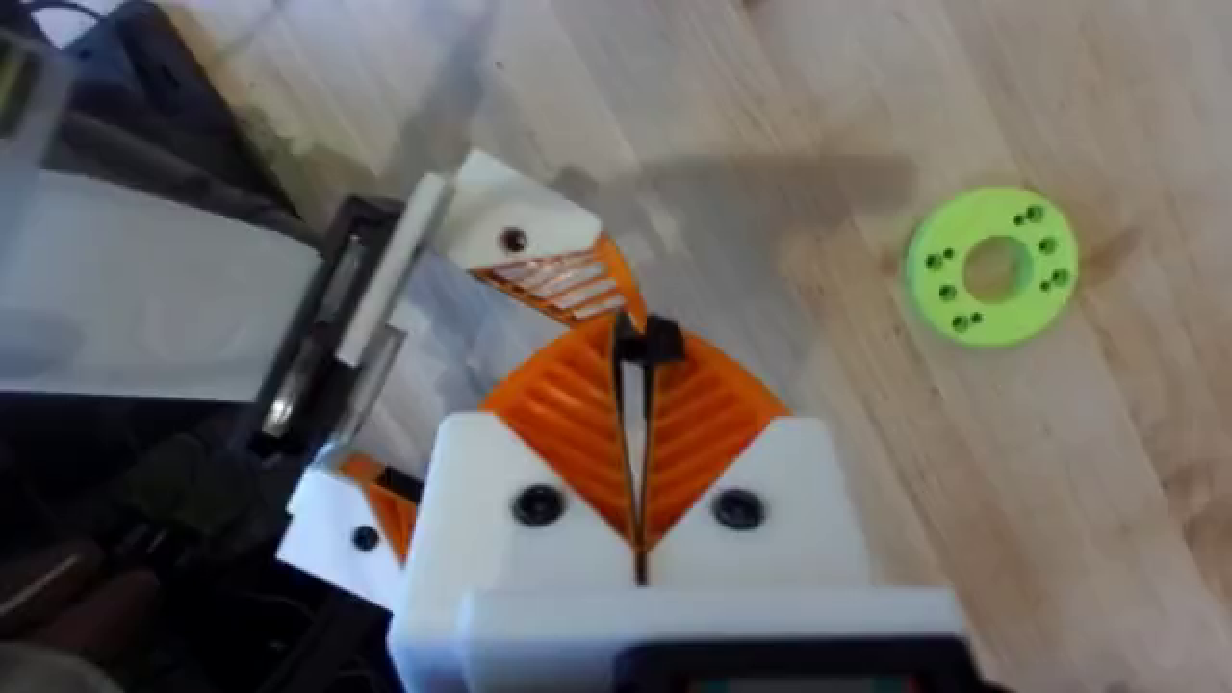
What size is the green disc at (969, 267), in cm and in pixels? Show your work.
Actual span ≈ 9.0 cm
Endpoints: (907, 267), (1077, 267)
Span in the image = 1077 - 907 = 170 px
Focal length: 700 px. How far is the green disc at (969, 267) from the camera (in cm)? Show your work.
Distance from the camera = focal length * actual span / span in the image = 700 * 9.0 / 170 = 37.1 cm
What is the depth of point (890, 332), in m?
0.416
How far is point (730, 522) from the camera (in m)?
0.133
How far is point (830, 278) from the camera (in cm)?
41.2
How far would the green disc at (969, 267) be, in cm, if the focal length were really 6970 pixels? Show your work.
Distance from the camera = focal length * actual span / span in the image = 6970 * 9.0 / 170 = 369.0 cm
